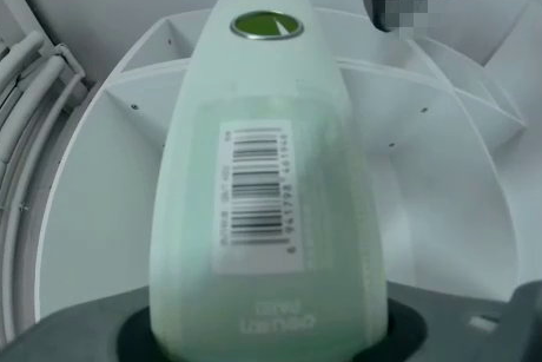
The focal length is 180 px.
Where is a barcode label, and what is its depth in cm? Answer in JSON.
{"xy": [256, 224], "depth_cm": 7.2}
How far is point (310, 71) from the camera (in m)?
0.10
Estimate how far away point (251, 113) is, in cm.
9.1
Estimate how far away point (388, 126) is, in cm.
33.3
